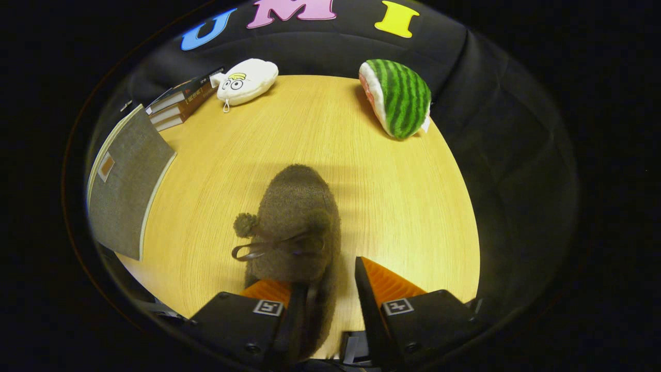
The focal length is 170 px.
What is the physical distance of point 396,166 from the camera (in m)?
0.267

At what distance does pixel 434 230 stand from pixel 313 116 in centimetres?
32.6

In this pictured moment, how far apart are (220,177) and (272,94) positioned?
313 millimetres

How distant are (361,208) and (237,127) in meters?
0.307

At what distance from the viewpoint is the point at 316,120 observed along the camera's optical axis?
12.26 inches

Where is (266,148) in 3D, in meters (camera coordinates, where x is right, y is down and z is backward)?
(-0.116, -0.085, -0.261)

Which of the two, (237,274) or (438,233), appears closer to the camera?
(237,274)

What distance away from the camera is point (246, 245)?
0.175m

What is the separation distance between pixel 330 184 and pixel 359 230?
0.082 m

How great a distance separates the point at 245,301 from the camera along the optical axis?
60 millimetres

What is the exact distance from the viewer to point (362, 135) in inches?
11.81

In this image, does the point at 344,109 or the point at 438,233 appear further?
the point at 344,109

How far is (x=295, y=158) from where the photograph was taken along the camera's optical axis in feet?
0.836

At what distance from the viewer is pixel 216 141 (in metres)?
0.265

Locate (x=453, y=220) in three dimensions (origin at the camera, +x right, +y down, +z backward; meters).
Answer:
(0.191, 0.052, -0.222)

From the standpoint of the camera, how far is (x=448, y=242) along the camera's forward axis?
20.2 cm

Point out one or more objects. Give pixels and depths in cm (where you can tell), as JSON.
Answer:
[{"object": "wooden table", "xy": [403, 206], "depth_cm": 22.8}, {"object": "white plush pouch", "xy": [247, 80], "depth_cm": 27.3}, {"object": "fuzzy brown shoe", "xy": [294, 217]}, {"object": "watermelon-slice plush", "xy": [400, 98], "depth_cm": 24.2}, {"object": "grey fabric storage box", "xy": [127, 181]}]

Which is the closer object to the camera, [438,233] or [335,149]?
[438,233]
